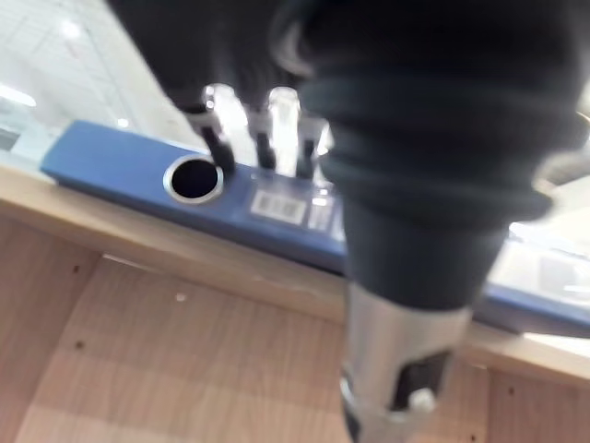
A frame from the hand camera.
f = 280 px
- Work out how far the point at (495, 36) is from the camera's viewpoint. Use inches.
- approximately 1.6 inches
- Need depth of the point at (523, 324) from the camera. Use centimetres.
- approximately 16.3 centimetres
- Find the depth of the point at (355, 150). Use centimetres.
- approximately 6.3 centimetres
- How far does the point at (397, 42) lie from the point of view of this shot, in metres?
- approximately 0.045 metres
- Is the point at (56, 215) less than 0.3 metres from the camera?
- yes
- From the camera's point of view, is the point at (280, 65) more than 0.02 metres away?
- yes
